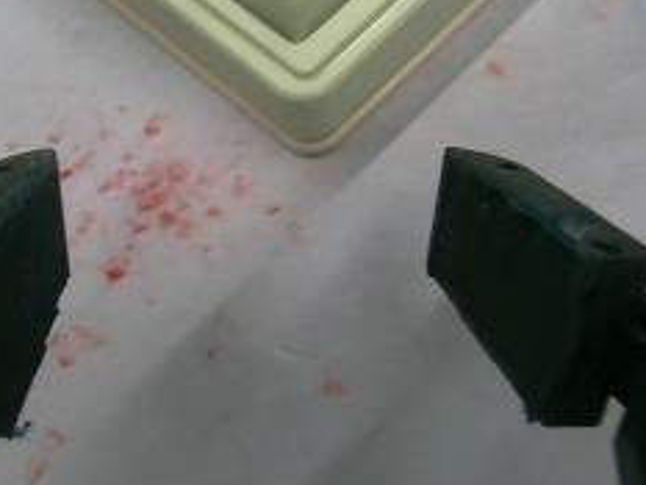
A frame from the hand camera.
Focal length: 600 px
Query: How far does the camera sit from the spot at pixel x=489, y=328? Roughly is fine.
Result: About 9 cm.
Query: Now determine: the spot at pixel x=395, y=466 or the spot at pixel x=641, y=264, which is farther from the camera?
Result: The spot at pixel x=395, y=466.
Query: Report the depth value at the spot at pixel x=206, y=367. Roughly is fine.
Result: About 12 cm.
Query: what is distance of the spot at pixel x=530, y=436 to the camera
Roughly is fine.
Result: About 11 cm.
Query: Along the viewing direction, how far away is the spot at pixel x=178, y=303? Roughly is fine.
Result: About 12 cm.
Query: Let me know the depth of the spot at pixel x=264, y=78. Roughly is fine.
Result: About 12 cm.
